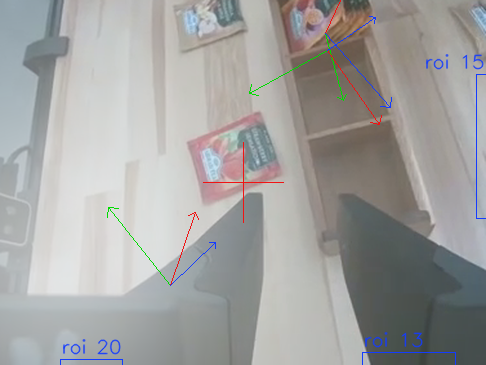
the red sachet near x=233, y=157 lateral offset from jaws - Left: 0.035m
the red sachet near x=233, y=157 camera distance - 0.377m
